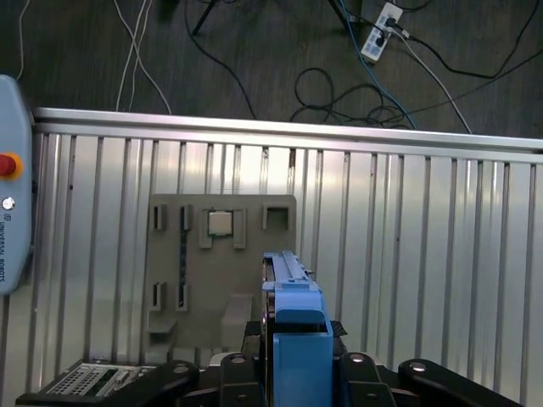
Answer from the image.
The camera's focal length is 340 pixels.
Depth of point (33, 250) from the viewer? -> The depth is 18.9 in.
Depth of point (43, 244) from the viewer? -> The depth is 19.0 in.
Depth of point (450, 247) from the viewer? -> The depth is 19.4 in.
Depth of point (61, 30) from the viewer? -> The depth is 53.1 in.
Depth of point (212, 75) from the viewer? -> The depth is 53.0 in.
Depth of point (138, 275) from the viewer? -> The depth is 19.1 in.
